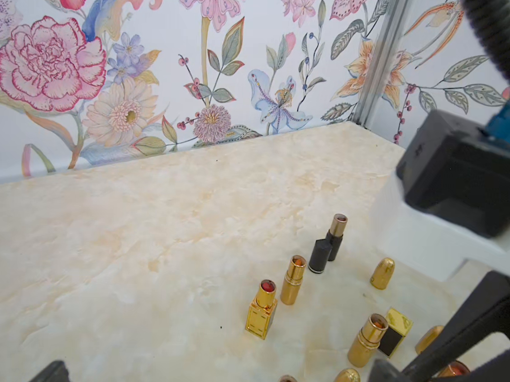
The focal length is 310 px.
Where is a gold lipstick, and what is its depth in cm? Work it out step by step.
Position in the image: (292, 284)
Edge pixels: (285, 304), (300, 256)
Size in pixels = √((300 − 285)² + (304 − 256)²) = 50 px
True size ≈ 5.8 cm
Depth = focal length × true size ÷ size in pixels = 310 × 5.8 ÷ 50 = 36.0 cm
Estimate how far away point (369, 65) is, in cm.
81.4
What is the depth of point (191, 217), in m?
0.466
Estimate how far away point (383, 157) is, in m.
0.679
